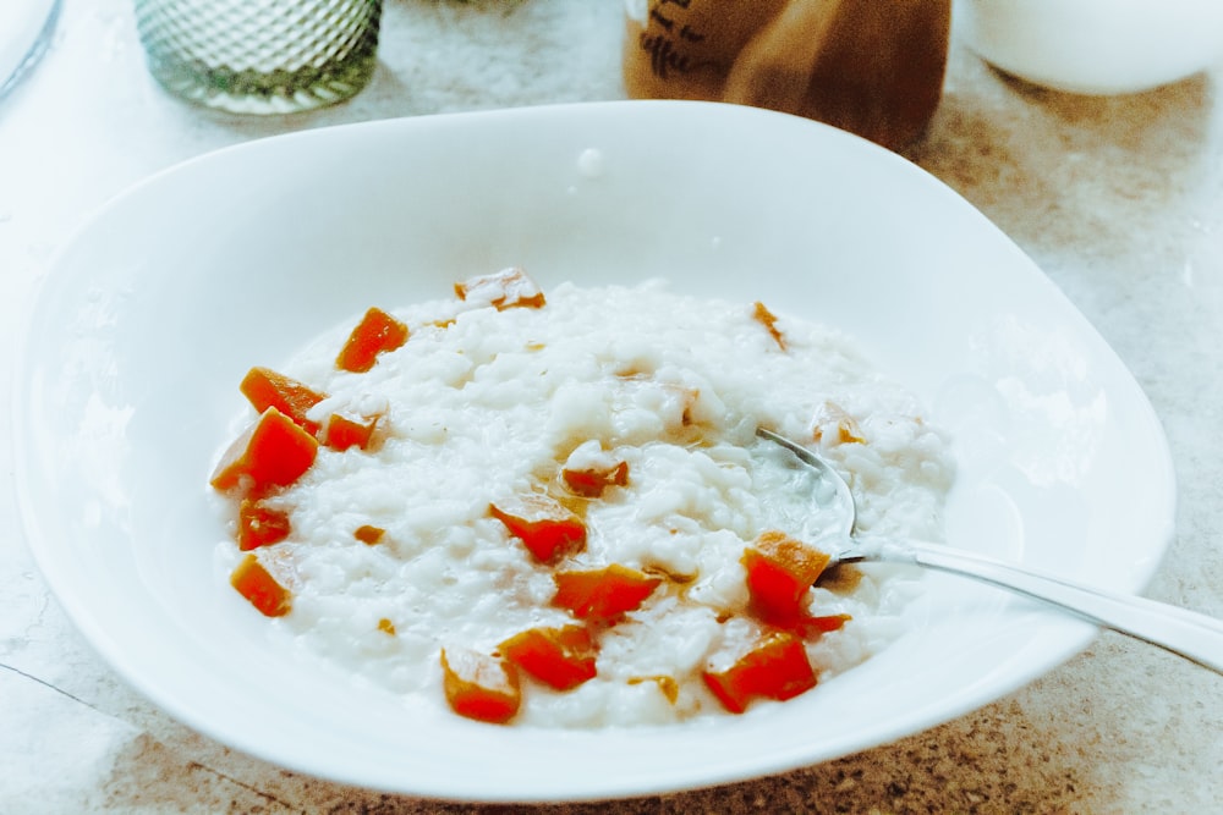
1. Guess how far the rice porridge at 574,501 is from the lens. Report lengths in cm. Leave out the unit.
35.3
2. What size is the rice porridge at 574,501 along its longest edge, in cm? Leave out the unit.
14.1
